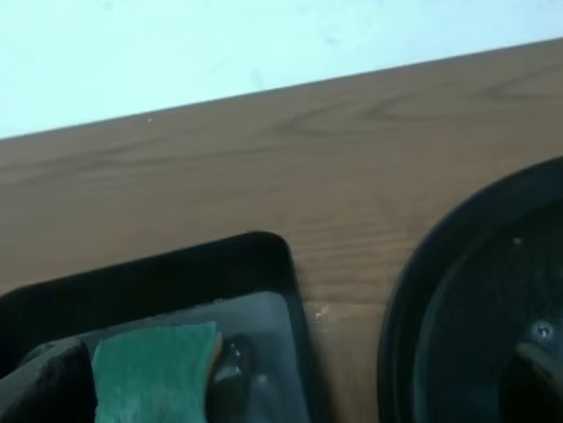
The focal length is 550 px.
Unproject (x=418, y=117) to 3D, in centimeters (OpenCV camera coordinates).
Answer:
(12.7, -8.7, 49.9)

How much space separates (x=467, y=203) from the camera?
36.3 centimetres

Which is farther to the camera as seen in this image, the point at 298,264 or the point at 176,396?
the point at 298,264

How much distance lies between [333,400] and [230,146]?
0.300 metres

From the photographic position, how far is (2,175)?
22.62 inches

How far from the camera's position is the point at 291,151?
49.4 centimetres

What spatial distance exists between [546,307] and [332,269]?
129 mm

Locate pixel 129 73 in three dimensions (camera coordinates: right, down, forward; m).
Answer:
(-0.166, -0.151, 0.597)

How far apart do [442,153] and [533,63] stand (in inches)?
7.29

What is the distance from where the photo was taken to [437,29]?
57.0 cm

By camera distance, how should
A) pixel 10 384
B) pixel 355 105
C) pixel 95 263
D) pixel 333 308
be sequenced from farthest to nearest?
1. pixel 355 105
2. pixel 95 263
3. pixel 333 308
4. pixel 10 384

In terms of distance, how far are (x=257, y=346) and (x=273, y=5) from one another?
371mm

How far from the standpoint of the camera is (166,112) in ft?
2.038

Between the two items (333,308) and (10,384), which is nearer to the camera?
(10,384)

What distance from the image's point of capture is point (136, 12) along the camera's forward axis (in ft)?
1.826

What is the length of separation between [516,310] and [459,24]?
0.376 meters

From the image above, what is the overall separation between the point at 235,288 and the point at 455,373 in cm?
14.0

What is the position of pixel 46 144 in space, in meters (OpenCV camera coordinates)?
(-0.262, -0.075, 0.616)

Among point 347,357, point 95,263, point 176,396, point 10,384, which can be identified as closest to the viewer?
point 10,384

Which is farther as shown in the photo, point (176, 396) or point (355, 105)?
point (355, 105)

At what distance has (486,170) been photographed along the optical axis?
0.413m

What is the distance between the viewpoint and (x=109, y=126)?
62.1cm

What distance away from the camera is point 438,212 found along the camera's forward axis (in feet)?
1.259
